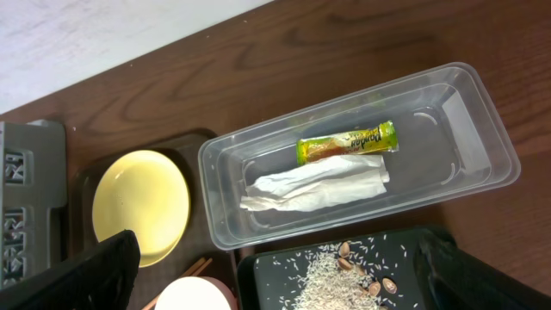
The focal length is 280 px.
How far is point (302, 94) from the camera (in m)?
0.427
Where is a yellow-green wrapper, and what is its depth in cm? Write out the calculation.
Location: (375, 139)
Endpoints: (297, 150), (395, 135)
Apparent span = √((395 - 297)² + (150 - 135)²) = 99 px
Actual span ≈ 12.9 cm
Depth = focal length · actual span / apparent span = 280 · 12.9 / 99 = 36.5 cm
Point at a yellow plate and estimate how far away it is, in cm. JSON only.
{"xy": [142, 196], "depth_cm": 47.2}
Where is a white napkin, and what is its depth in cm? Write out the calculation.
Location: (343, 179)
Endpoints: (241, 202), (385, 168)
Apparent span = √((385 - 241)² + (202 - 168)²) = 148 px
Actual span ≈ 19.5 cm
Depth = focal length · actual span / apparent span = 280 · 19.5 / 148 = 36.9 cm
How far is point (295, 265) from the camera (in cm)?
38.6
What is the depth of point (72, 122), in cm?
55.1
